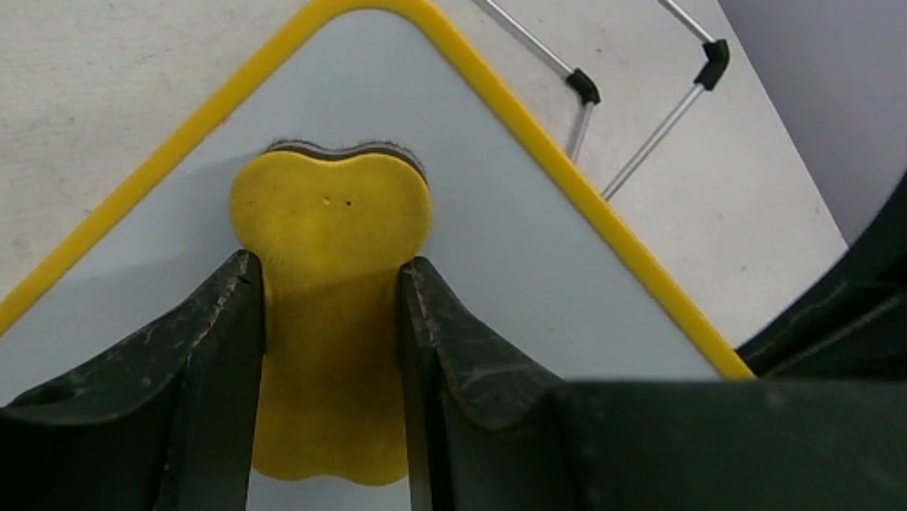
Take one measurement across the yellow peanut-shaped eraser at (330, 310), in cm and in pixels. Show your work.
Actual size ≈ 6.8 cm
Edge pixels: (330, 157), (330, 476)
Apparent size = 476 - 157 = 319 px
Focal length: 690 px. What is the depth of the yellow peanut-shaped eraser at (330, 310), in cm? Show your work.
Distance = focal length · actual size / apparent size = 690 · 6.8 / 319 = 14.7 cm
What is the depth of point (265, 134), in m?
0.15
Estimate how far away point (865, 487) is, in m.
0.03
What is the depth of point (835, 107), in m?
0.57
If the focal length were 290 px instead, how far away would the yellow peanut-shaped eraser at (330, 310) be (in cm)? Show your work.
Distance = focal length · actual size / apparent size = 290 · 6.8 / 319 = 6.2 cm
